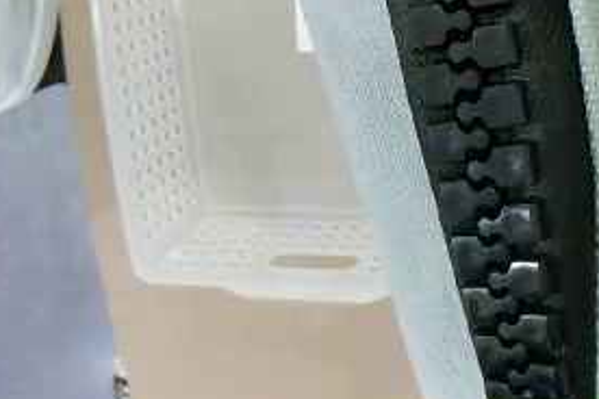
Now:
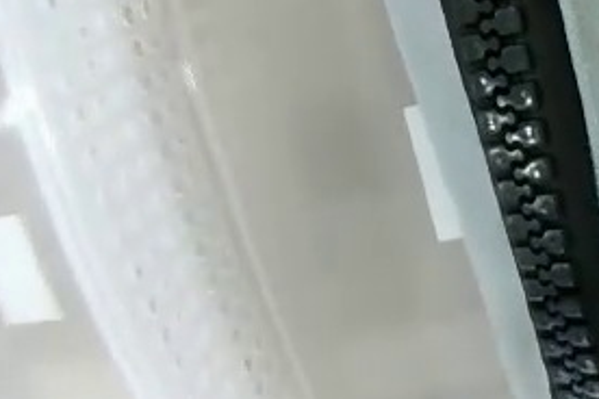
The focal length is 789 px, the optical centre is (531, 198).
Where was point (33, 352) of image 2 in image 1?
[307, 78]
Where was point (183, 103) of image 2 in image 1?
out of view
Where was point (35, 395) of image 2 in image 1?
[290, 117]
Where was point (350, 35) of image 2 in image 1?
out of view
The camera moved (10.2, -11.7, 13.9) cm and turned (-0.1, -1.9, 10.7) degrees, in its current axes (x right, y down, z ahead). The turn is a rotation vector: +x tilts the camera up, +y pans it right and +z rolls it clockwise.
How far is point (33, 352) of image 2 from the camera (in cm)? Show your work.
In image 1: (307, 78)
Lens distortion: too large to triangulate
Estimated depth ≈ 30.6 cm
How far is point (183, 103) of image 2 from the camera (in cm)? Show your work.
In image 1: out of view, so can't triangulate
Estimated depth ≈ 25.4 cm
